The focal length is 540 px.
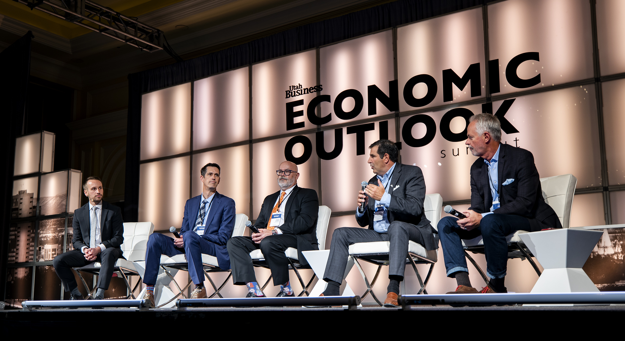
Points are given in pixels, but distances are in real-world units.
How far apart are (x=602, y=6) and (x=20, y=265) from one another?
7097 millimetres

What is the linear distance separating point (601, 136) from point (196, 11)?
503 centimetres

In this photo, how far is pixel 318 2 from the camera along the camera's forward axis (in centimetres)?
650

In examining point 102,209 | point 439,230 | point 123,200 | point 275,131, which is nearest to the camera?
point 439,230

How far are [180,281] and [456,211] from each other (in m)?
4.51

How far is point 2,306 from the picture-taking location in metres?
3.05

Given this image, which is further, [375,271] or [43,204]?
[43,204]

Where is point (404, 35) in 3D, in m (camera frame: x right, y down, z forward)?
(0.92, -1.35, 5.38)

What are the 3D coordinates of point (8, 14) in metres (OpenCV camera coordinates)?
(-4.26, -2.18, 7.56)

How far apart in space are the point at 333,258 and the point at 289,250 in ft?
2.48

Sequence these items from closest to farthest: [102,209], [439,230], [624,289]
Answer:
[439,230] → [624,289] → [102,209]

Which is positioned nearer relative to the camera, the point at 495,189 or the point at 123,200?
the point at 495,189

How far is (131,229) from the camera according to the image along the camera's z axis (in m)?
5.39

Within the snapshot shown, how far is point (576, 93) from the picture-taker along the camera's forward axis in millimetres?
4469

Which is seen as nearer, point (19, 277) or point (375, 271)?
point (375, 271)

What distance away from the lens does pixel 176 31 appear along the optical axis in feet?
24.5

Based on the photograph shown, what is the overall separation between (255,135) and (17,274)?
3.67 meters

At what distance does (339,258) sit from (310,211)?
36.8 inches

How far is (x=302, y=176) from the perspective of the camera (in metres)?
5.92

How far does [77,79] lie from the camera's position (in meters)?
8.81

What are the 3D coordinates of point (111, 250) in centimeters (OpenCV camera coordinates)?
(-178, 71, 479)

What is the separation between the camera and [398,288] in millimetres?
3051

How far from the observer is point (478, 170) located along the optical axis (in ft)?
11.3
